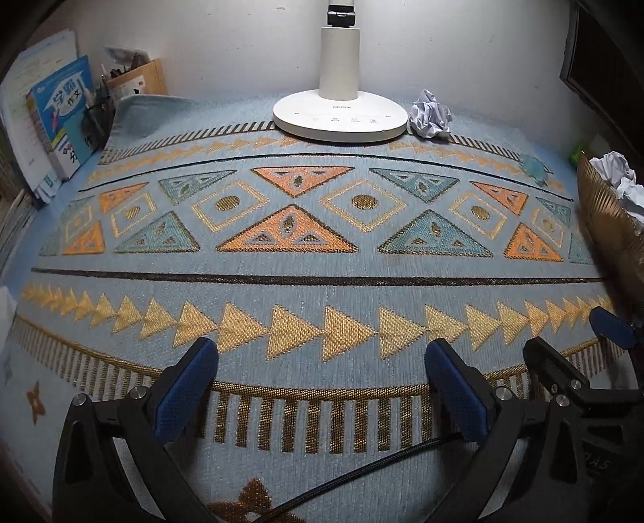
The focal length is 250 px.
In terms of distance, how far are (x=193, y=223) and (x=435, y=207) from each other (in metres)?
0.174

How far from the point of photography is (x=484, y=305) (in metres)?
0.121

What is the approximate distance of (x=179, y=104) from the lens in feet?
0.865

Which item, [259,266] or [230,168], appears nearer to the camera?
[259,266]

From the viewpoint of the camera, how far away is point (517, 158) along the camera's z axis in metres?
0.232

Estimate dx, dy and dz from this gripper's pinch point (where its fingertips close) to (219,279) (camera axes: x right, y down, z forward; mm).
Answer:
(-56, -29, 1)

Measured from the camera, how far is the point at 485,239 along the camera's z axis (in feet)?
0.488

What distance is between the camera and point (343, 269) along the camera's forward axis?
13.4 cm

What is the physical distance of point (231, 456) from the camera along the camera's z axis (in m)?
0.080

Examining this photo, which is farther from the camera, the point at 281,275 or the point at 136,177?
the point at 136,177

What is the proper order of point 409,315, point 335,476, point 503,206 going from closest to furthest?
point 335,476, point 409,315, point 503,206

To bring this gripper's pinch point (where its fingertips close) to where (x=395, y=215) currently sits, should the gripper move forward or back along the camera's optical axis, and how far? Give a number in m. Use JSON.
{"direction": "forward", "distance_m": 0.028}

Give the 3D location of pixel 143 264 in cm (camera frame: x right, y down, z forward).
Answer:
(-11.8, -0.2, 13.7)

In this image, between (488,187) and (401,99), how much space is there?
207 mm

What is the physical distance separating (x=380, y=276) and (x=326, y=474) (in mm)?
103

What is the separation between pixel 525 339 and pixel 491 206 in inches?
4.61

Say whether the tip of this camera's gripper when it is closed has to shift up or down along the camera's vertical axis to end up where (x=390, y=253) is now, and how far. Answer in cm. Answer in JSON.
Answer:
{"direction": "up", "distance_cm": 4.4}

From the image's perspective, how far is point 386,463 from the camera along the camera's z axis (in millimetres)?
79

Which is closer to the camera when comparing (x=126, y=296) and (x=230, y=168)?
(x=126, y=296)

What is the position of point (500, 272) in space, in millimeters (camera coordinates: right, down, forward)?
(120, 3, 133)

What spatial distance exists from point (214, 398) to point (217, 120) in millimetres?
313

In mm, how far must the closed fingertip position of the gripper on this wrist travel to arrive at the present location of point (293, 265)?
40

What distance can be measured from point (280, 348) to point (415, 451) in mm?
80

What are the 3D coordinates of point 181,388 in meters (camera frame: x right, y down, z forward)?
(-0.049, 0.043, 0.071)

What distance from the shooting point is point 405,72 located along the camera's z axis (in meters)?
0.256

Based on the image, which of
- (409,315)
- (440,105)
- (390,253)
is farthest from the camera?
(440,105)

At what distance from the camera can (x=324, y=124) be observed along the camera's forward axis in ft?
0.674
